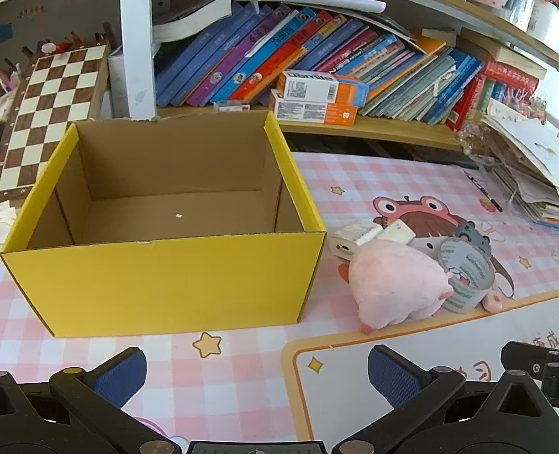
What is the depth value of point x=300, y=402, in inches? 10 in
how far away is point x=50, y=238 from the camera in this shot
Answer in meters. 0.26 m
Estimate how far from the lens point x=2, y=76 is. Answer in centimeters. 47 cm
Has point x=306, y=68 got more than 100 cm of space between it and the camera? no
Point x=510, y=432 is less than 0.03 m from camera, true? no
